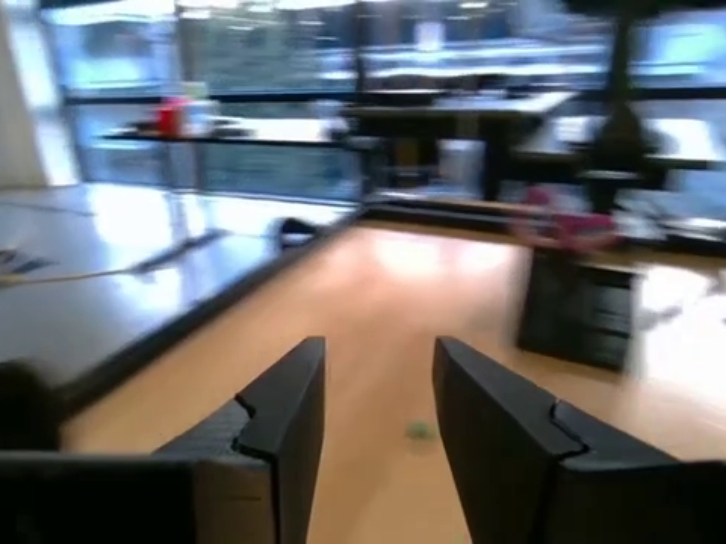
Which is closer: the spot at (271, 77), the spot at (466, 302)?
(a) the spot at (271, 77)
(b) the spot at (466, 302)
b
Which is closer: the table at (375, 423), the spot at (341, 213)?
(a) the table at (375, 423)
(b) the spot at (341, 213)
a
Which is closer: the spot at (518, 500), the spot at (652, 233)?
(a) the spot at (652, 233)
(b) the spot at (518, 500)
b
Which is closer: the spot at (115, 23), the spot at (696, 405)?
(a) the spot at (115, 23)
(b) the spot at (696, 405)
b
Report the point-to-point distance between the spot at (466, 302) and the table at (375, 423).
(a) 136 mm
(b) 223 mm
b
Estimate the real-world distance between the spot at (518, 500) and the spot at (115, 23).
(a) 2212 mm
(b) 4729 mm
b
